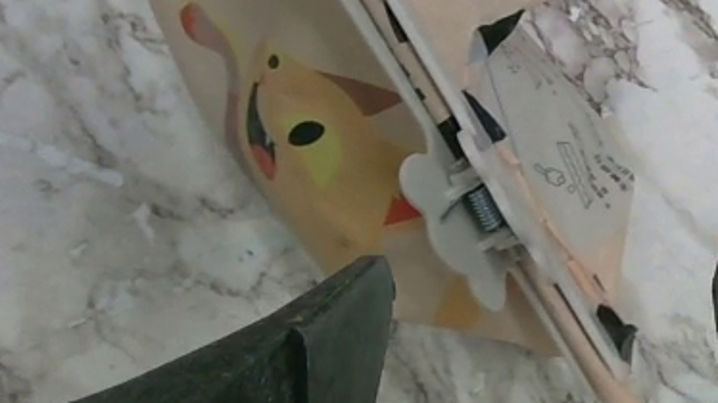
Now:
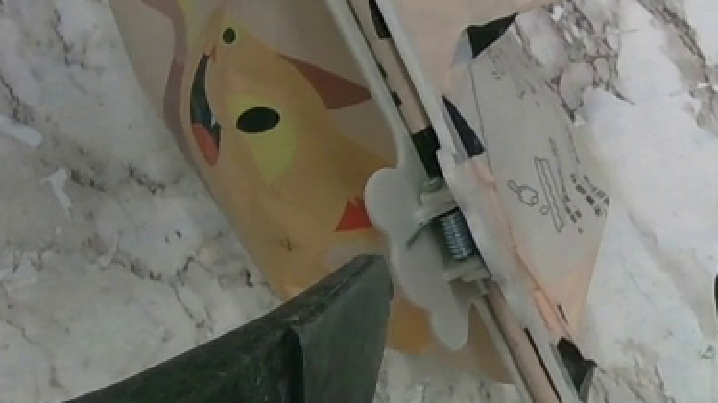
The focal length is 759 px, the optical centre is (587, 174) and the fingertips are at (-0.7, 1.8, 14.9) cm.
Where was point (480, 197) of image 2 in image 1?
[505, 176]
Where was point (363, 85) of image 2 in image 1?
[392, 88]
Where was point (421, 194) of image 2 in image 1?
[450, 175]
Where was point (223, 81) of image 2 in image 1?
[273, 103]
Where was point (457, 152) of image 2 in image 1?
[478, 135]
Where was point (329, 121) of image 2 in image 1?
[367, 127]
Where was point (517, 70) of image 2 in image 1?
[532, 63]
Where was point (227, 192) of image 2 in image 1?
[287, 203]
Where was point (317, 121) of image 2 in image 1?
[357, 128]
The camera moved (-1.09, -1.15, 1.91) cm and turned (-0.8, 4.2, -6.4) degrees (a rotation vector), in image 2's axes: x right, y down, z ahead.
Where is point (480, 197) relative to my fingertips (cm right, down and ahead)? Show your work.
Same point in image 1: (505, 176)
Lens distortion: small
Without the rotation = (505, 176) rotated by (0.8, -4.2, 6.4) degrees = (449, 153)
Parallax in y = 153 - 197 = -44 px
Pixels from centre = 153 - 174 = -21 px
Depth = (focal length * move down - pixels from centre * move ahead) / parallax = (759 * (-1.15) - (-21) * 1.91) / (-44) = (-872.85 - (-40.11)) / (-44) = -832.74 / (-44) = 18.9 cm
Right of the camera = (x - centre x) * depth / focal length = (480 - 587) * 18.9 / 759 = -2.7 cm
Down from the camera = (y - centre y) * depth / focal length = (197 - 174) * 18.9 / 759 = 0.6 cm
From the fingertips = (right, down, depth) - fingertips = (-2.7, 0.6, 18.9) - (-0.7, 1.8, 14.9) = (-2.0, -1.2, 4.0) cm
Between the fingers? no
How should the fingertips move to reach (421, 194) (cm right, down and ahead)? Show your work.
Same point in image 1: (450, 175)
Lens distortion: small
Without the rotation = (450, 175) rotated by (0.8, -4.2, 6.4) degrees = (393, 146)
Parallax in y = 146 - 194 = -48 px
Pixels from centre = 146 - 174 = -28 px
Depth = (focal length * move down - pixels from centre * move ahead) / parallax = (759 * (-1.15) - (-28) * 1.91) / (-48) = (-872.85 - (-53.48)) / (-48) = -819.37 / (-48) = 17.1 cm
Right of the camera = (x - centre x) * depth / focal length = (421 - 587) * 17.1 / 759 = -3.7 cm
Down from the camera = (y - centre y) * depth / focal length = (194 - 174) * 17.1 / 759 = 0.5 cm
From the fingertips = (right, down, depth) - fingertips = (-3.7, 0.5, 17.1) - (-0.7, 1.8, 14.9) = (-3.0, -1.3, 2.2) cm
Between the fingers? no
